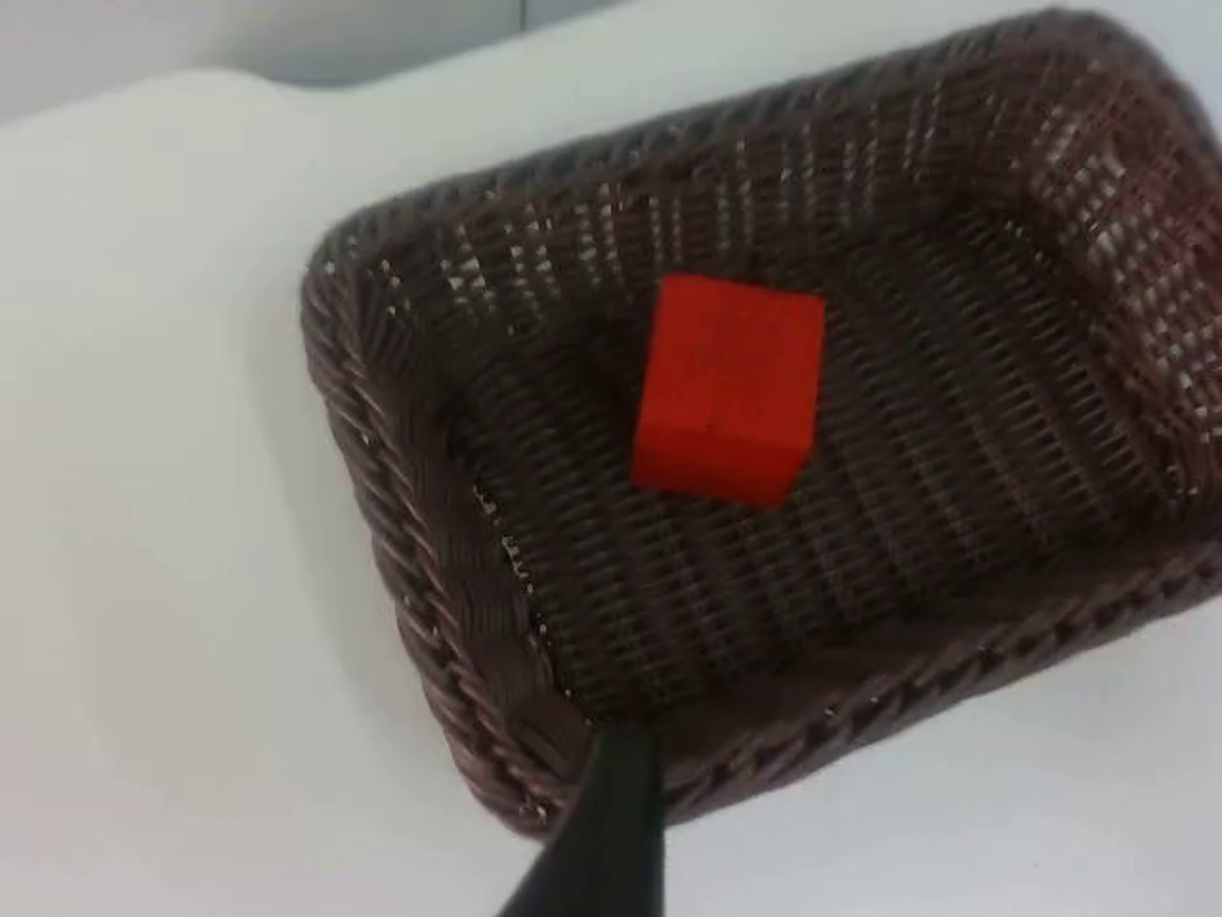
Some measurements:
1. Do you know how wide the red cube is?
The real-world width of the red cube is close to 49 mm.
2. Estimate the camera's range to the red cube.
The camera depth at the red cube is 333 mm.
